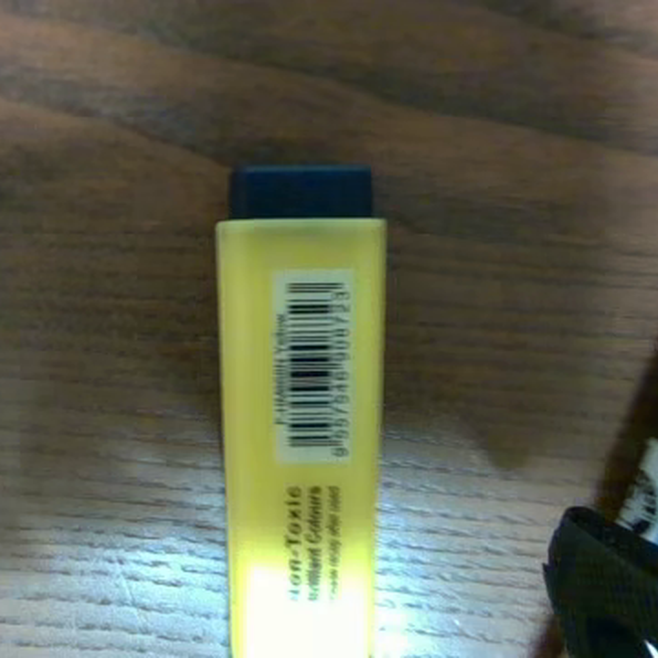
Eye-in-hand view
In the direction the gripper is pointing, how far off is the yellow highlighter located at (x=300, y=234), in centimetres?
1.4
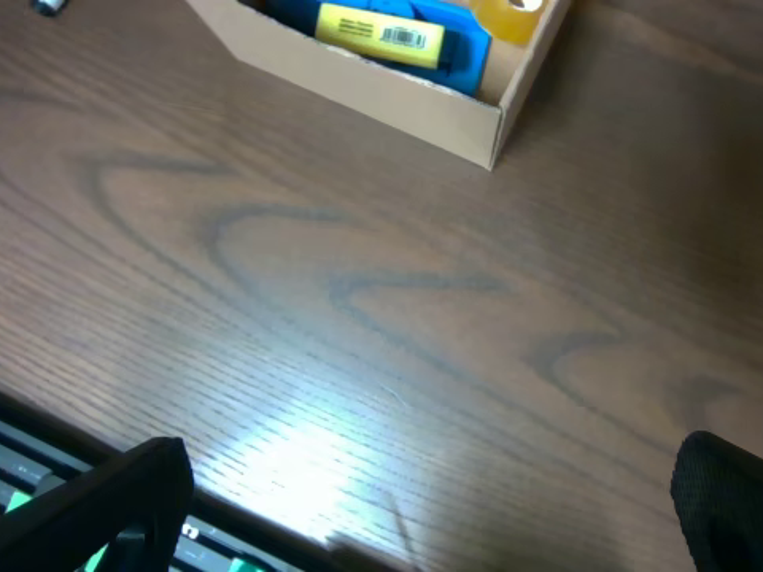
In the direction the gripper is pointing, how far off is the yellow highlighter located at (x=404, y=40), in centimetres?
26.4
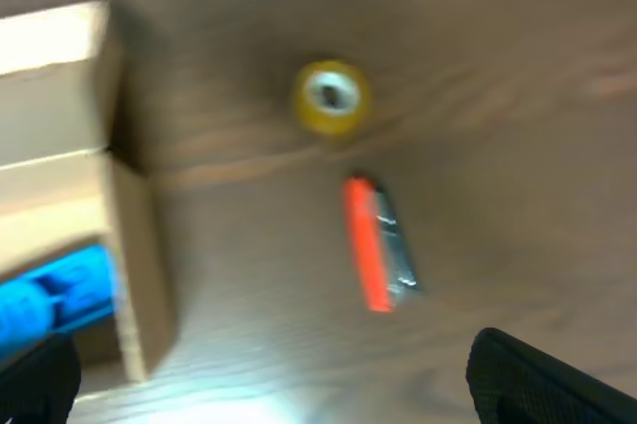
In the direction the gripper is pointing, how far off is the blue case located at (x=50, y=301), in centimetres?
17.7
